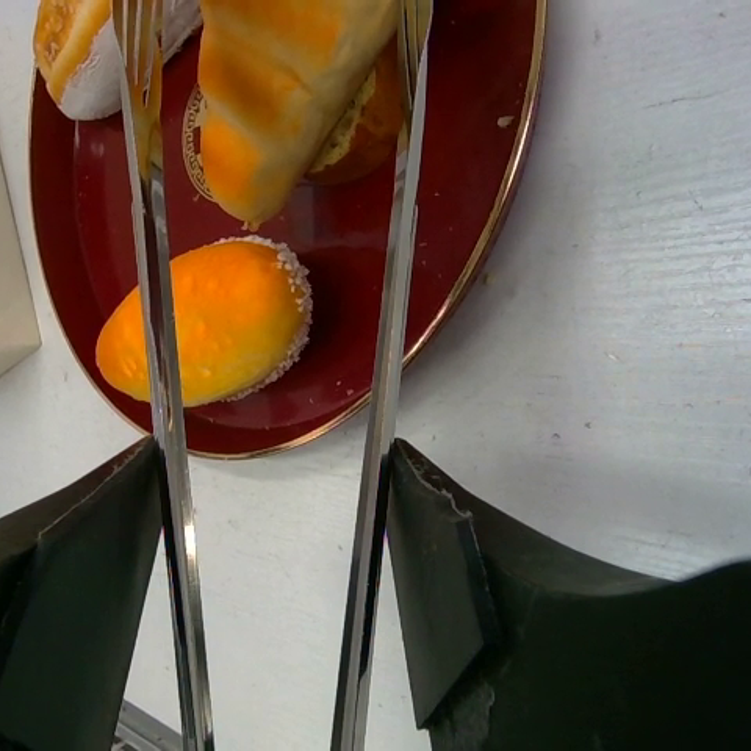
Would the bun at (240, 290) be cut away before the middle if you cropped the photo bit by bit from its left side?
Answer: Yes.
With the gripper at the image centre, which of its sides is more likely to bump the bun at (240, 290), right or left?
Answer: Left.
